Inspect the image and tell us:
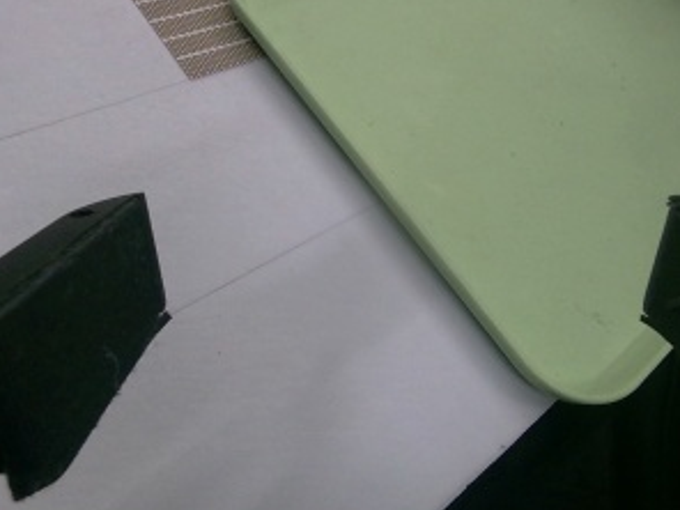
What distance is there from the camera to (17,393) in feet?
0.201

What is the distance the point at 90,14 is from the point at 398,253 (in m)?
0.174

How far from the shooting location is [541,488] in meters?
0.174

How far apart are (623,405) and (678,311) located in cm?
13.8

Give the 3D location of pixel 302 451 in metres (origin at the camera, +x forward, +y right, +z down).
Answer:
(0.164, -0.012, 0.065)

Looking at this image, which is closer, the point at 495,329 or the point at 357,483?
the point at 357,483

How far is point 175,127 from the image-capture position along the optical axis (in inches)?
8.35

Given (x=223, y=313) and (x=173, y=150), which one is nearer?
(x=223, y=313)

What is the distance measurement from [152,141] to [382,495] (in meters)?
0.160

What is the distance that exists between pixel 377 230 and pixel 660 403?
137 millimetres

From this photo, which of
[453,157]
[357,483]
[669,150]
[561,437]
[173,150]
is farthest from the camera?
[669,150]

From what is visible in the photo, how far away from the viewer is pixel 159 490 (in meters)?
0.152

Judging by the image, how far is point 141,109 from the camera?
0.697 ft

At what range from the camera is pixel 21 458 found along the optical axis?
63 millimetres

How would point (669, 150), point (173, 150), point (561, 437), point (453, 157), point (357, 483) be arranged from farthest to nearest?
point (669, 150), point (453, 157), point (173, 150), point (561, 437), point (357, 483)

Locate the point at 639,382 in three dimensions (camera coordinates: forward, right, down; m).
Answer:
(0.188, 0.118, 0.050)

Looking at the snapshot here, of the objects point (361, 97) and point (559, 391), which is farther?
point (361, 97)

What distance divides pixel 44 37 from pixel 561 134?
24.5 cm

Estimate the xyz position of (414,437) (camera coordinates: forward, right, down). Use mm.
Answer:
(173, 26, 64)

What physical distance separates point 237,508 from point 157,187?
0.392 feet

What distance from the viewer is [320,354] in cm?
18.0

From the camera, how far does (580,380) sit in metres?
0.194

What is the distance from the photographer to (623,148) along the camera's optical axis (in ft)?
0.851
